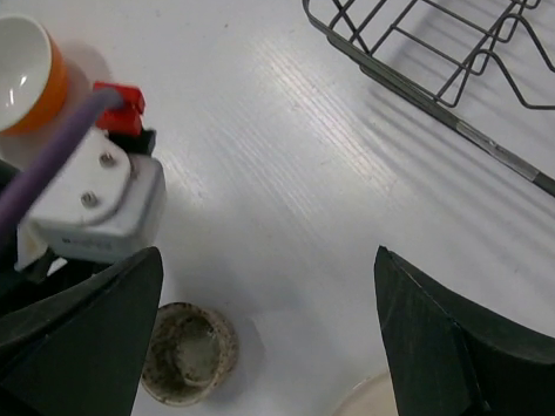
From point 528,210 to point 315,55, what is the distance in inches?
8.06

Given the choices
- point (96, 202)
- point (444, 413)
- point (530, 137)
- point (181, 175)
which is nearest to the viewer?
point (444, 413)

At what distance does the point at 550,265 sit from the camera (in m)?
0.31

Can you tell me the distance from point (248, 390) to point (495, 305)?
0.619 ft

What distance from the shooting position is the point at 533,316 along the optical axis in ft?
0.99

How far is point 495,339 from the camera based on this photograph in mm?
77

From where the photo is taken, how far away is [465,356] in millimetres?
74

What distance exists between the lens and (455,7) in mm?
356

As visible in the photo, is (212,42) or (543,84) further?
(212,42)

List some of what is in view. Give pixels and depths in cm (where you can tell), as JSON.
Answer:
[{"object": "cup", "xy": [188, 354], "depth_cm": 36.2}, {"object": "rack", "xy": [449, 117]}]

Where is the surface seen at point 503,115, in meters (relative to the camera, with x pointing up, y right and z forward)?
(0.067, 0.164, 0.330)

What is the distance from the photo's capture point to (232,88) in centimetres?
40.2

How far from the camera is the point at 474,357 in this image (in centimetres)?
7.1

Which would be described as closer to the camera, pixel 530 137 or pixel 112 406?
pixel 112 406

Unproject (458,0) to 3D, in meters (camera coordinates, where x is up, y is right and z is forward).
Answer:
(0.163, 0.142, 0.356)

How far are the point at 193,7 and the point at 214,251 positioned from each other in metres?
0.23

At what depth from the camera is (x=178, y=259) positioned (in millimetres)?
387

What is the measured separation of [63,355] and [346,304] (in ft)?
0.89
